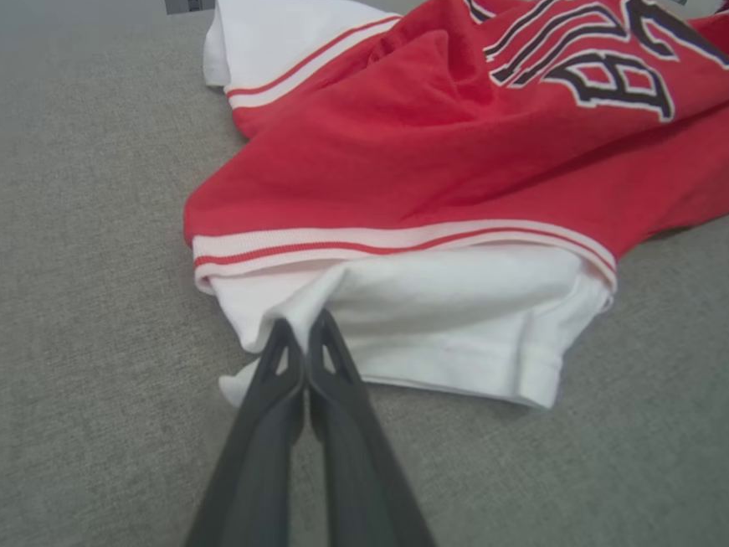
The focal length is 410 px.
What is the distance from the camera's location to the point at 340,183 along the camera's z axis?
0.505 ft

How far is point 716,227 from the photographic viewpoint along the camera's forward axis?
0.241m

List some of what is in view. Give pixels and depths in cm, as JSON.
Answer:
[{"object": "shirt", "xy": [406, 154], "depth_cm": 15.2}]

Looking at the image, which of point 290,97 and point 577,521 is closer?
point 577,521

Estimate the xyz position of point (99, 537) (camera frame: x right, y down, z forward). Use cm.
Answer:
(-7.6, 7.7, 10.6)

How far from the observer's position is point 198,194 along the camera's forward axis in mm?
144

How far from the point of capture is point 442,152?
15.5cm

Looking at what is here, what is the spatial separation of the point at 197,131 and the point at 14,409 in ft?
0.495

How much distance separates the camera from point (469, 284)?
0.462 ft

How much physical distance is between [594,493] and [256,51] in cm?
24.5

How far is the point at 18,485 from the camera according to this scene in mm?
107

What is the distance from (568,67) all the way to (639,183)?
0.230 ft

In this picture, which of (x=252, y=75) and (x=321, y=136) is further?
(x=252, y=75)

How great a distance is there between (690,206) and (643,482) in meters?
0.135

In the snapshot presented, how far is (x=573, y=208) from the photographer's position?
7.18 inches

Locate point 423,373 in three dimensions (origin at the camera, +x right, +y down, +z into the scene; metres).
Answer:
(0.020, 0.035, 0.146)

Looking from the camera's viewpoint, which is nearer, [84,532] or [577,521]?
[84,532]

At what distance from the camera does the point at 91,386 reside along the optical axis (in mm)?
126
